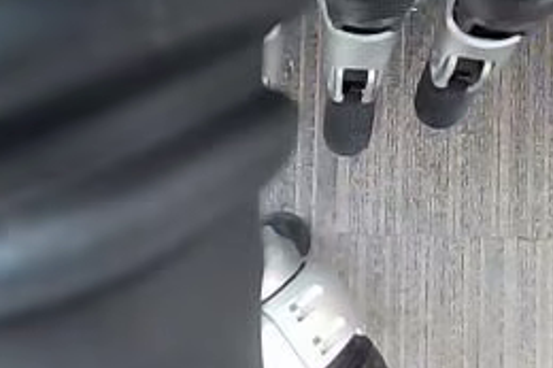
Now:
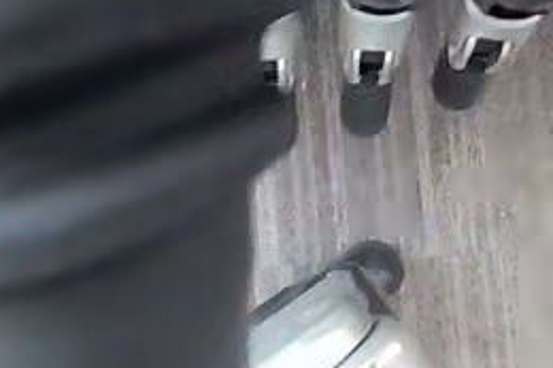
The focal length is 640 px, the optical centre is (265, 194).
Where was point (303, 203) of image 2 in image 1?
hidden
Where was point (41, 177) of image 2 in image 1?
on the gripper
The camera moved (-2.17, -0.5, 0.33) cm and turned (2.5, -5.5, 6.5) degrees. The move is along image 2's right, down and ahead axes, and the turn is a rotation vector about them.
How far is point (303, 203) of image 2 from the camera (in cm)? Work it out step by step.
In image 1: hidden, so can't triangulate
Estimated depth: about 59.5 cm
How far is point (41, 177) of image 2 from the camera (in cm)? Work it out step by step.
In image 1: it moves with the camera, so can't triangulate
Estimated depth: about 4.8 cm
